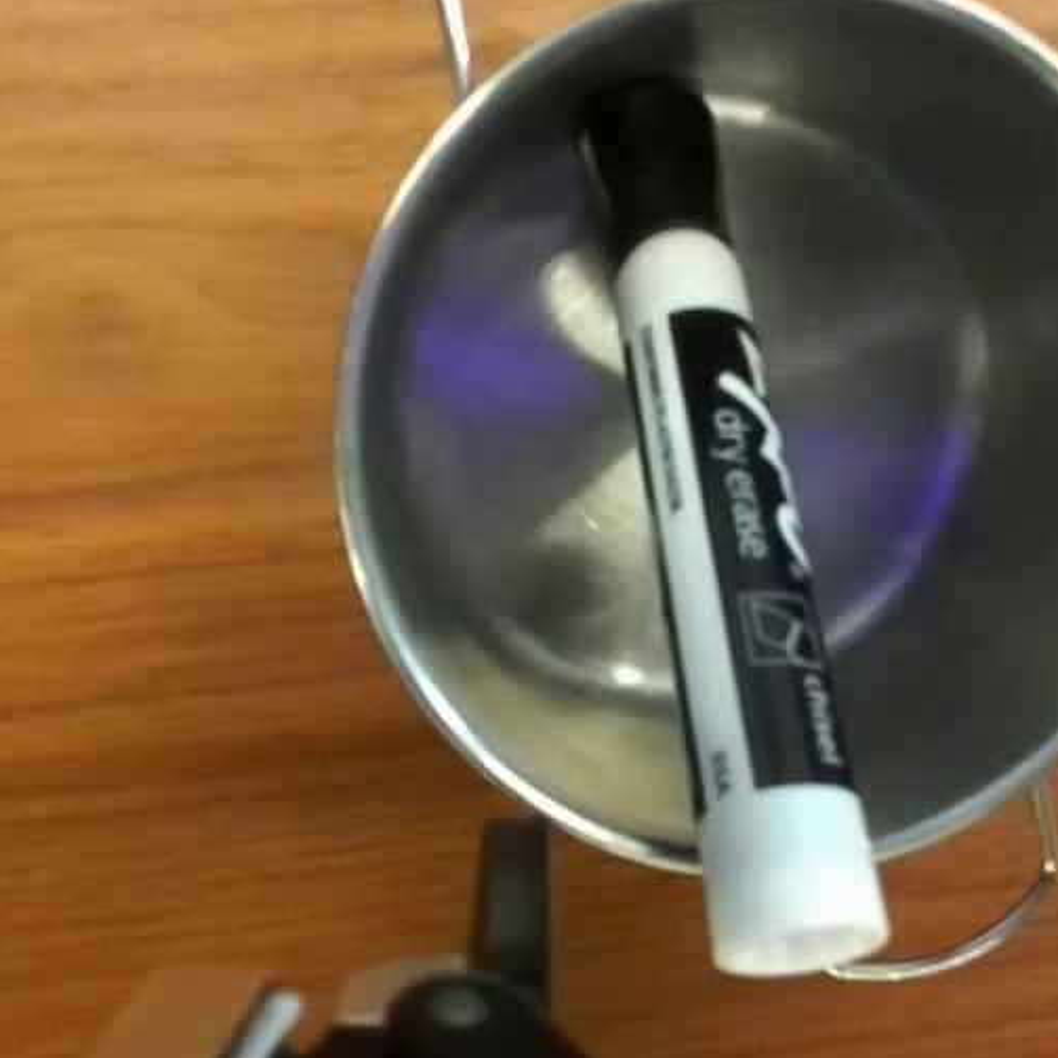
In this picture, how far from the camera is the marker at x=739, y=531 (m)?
0.142 meters, roughly.
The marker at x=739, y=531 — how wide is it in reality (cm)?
Just about 1.3 centimeters.
